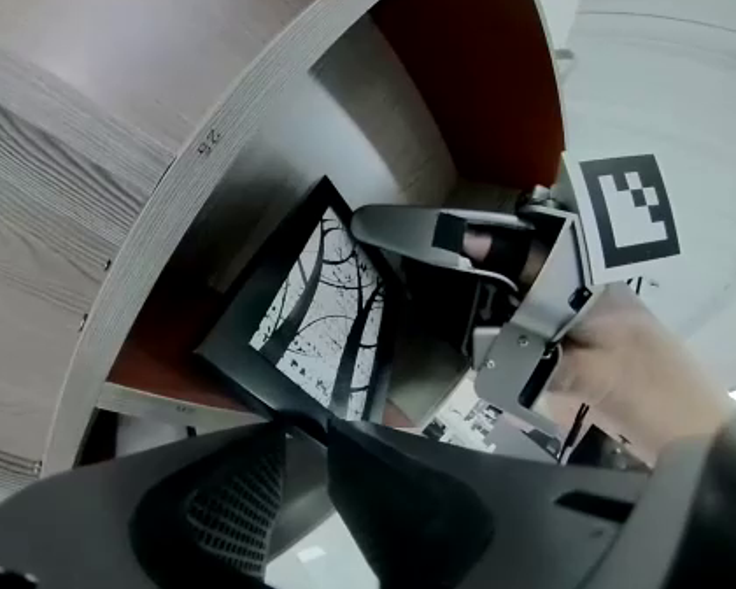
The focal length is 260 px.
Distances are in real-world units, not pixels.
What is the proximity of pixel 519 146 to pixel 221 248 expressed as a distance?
0.281 metres

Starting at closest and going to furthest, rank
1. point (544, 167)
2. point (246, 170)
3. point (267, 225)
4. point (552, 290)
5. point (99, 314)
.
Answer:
point (99, 314) → point (552, 290) → point (246, 170) → point (267, 225) → point (544, 167)

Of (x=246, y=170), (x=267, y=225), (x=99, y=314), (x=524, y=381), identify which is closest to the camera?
(x=99, y=314)

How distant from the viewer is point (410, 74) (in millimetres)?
213

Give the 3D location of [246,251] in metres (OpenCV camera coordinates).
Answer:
(-0.095, -0.034, 0.191)

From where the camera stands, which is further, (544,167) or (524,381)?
(544,167)

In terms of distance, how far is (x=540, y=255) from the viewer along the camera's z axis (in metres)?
0.126

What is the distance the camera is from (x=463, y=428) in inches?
77.89

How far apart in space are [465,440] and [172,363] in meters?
2.228

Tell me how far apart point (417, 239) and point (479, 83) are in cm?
16.2

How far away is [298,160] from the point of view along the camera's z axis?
0.615ft

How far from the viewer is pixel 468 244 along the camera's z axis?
0.143 m

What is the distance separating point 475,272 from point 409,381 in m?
0.155

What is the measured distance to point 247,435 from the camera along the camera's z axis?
82 millimetres

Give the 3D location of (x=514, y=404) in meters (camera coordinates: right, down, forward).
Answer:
(0.086, 0.062, 0.144)

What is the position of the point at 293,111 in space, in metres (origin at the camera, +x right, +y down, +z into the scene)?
(-0.050, -0.138, 0.167)

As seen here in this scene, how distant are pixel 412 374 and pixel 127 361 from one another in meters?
0.242

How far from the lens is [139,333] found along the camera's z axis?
0.264 ft

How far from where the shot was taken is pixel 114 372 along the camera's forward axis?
5.6 cm

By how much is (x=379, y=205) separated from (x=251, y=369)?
0.402ft

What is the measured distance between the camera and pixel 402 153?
250 mm

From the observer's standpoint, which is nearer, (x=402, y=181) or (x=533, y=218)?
(x=533, y=218)

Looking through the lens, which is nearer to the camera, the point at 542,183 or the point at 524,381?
the point at 524,381
